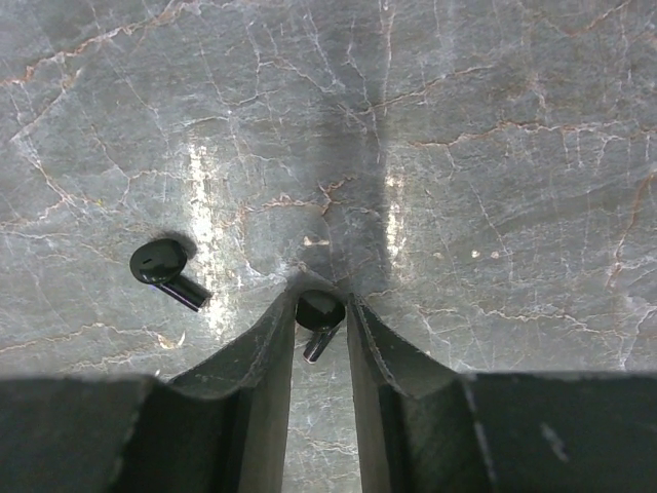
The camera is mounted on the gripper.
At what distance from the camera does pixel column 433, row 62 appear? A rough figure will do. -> approx. 123 mm
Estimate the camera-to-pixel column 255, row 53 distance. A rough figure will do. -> approx. 123 mm
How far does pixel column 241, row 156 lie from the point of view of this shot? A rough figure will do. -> approx. 134 mm
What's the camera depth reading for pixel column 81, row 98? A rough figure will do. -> approx. 128 mm
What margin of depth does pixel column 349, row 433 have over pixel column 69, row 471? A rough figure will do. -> approx. 145 mm
